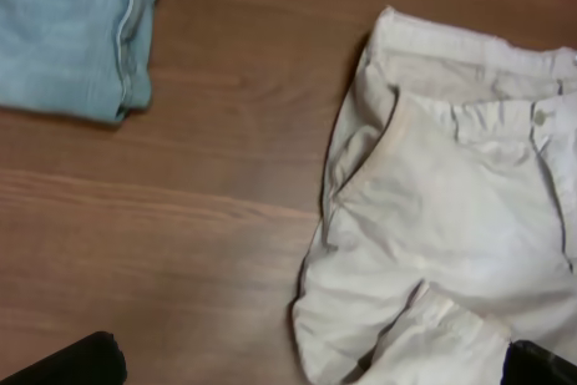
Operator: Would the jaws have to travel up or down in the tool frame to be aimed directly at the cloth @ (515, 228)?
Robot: down
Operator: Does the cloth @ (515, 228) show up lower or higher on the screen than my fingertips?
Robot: higher
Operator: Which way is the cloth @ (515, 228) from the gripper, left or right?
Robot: right
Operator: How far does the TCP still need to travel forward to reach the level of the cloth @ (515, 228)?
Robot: 25.5 cm
